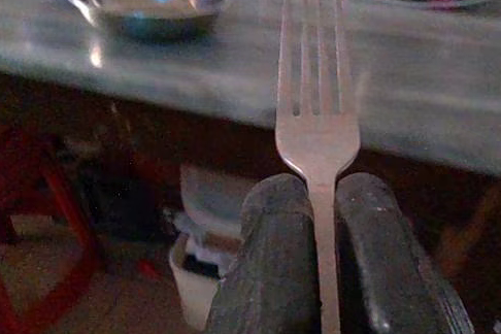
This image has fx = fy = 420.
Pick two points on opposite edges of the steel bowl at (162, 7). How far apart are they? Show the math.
Actual size ≈ 12.3 cm
Edge pixels: (77, 7), (224, 7)
Apparent size = 224 - 77 = 147 px
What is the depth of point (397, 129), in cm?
28.5
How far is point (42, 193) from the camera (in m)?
0.901
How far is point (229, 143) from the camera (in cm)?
31.2
